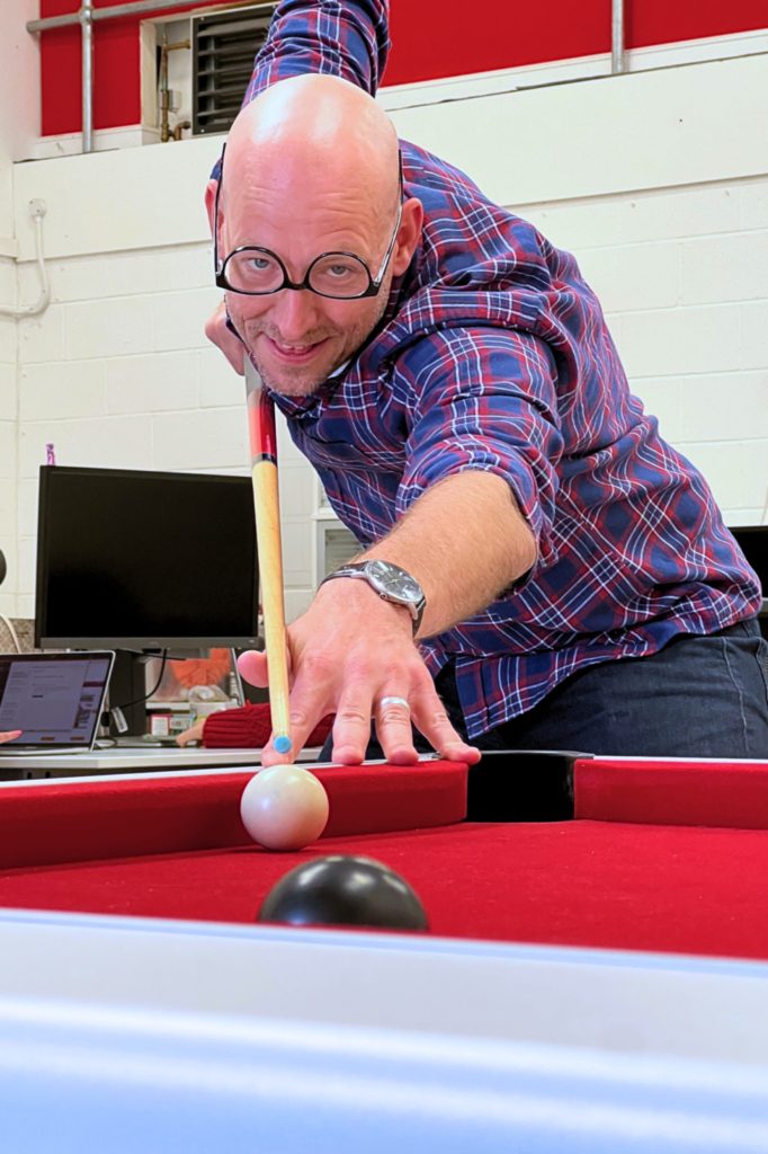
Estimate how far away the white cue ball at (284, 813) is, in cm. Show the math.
Endpoints: (239, 807), (329, 807)
Real span ≈ 7.0 cm
Span in pixels = 329 − 239 = 90 px
Focal length ≈ 1520 px
Depth = focal length × real span ÷ span in pixels = 1520 × 7.0 ÷ 90 = 118.2 cm
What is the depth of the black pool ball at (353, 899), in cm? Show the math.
Endpoints: (258, 911), (428, 921)
Real span ≈ 7.8 cm
Span in pixels = √((428 − 258)² + (921 − 911)²) = 170 px
Depth = focal length × real span ÷ span in pixels = 1520 × 7.8 ÷ 170 = 69.7 cm
